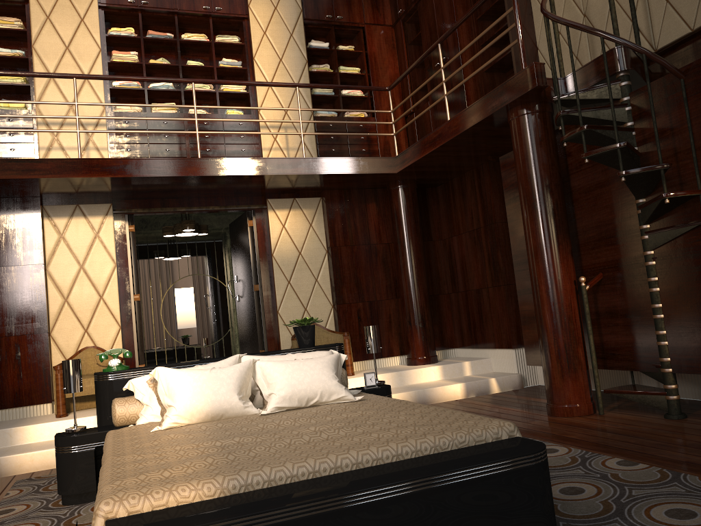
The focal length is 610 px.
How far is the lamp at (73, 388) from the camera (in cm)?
333.2
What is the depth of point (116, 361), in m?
3.59
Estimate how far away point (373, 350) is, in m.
3.97
